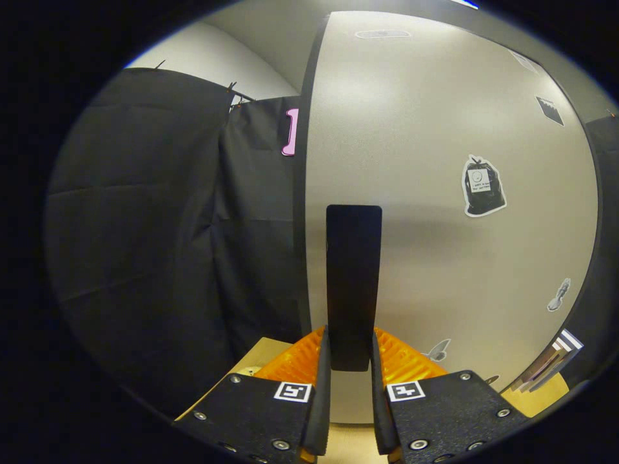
- Say which is nearer to the lens: point <276, 381> or the cabinet door @ <425, 129>.
- point <276, 381>
- Can you tell how far the black bag @ <483, 187> is from the camera?
- approximately 4.6 inches
- what depth is the black door handle @ <354, 276> at
- approximately 4.6 inches
- Which would the camera see as farther away: point <229, 313> or point <479, 349>?
- point <229, 313>
- Estimate depth: point <455, 227>.
- approximately 5.1 inches
- I wonder if point <282, 286> is further away from the camera than point <510, 156>.
- yes
- What's the distance from my viewpoint to point <472, 178>?
- approximately 4.7 inches
